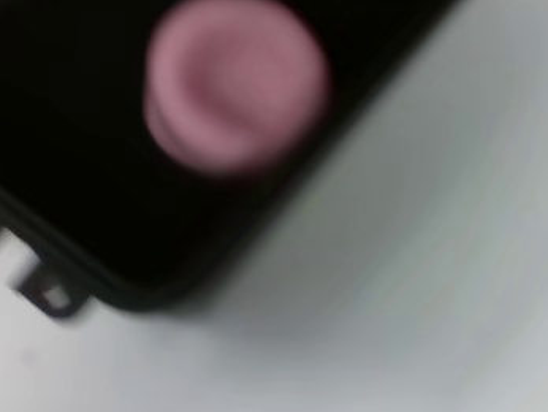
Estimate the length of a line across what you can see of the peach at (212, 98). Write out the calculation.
Physical span ≈ 6.1 cm
Edge pixels: (163, 148), (295, 16)
Span in the image = √((295 - 163)² + (148 - 16)²) = 187 px
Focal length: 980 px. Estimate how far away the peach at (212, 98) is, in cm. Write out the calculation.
Distance from the camera = focal length · physical span / span in the image = 980 · 6.1 / 187 = 32.0 cm
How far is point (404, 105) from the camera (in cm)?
34.0
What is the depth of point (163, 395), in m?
0.328
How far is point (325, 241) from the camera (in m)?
0.335
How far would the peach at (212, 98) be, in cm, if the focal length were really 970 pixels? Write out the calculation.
Distance from the camera = focal length · physical span / span in the image = 970 · 6.1 / 187 = 31.6 cm
